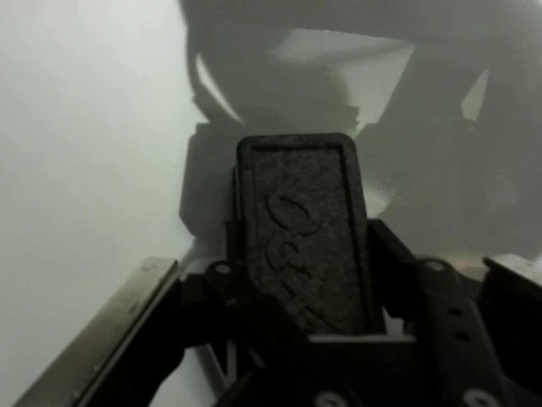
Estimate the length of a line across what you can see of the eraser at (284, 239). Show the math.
Real span ≈ 4.7 cm
Edges: (234, 248), (366, 226)
Span in the image = sqrt((366 - 234)^2 + (248 - 226)^2) = 134 px
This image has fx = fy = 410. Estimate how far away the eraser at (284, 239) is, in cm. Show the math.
Distance from the camera = focal length * real span / span in the image = 410 * 4.7 / 134 = 14.4 cm
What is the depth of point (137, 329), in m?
0.10
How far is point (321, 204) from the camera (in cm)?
15.0
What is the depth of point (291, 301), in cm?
13.8
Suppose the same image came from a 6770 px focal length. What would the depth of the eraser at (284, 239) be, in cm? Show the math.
Distance from the camera = focal length * real span / span in the image = 6770 * 4.7 / 134 = 237.5 cm
